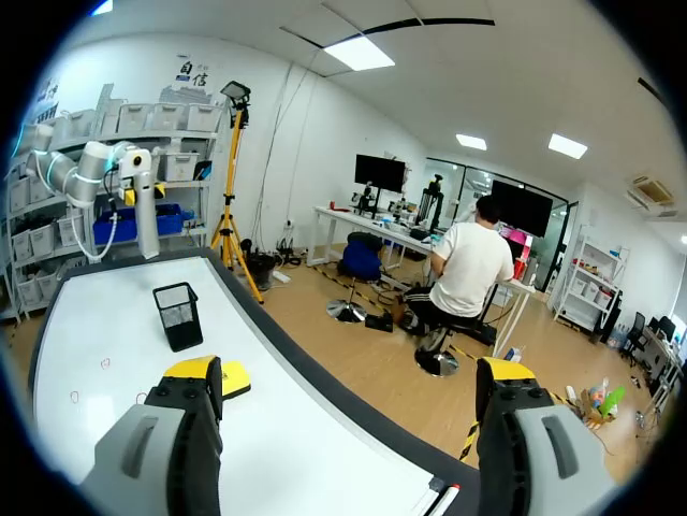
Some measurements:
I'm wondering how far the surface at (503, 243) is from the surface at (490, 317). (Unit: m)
1.70m
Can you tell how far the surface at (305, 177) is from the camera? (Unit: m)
2.97m
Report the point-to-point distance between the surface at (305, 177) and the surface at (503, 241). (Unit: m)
2.61m
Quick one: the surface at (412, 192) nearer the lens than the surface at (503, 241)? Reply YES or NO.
NO
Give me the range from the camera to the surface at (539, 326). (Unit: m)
2.38m
